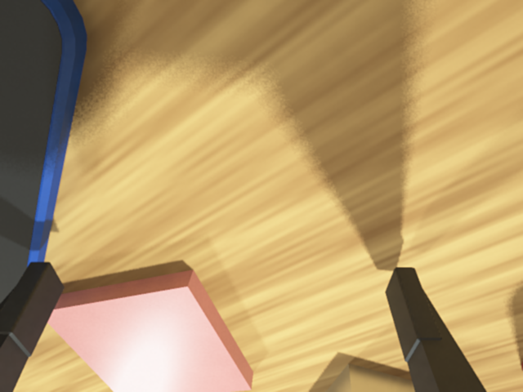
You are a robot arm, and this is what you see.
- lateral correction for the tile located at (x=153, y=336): Left
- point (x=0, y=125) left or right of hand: Left
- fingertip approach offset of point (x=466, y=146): 0.4 in
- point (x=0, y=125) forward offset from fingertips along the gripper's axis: 0.5 in
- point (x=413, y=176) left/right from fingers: Right by 2.0 in
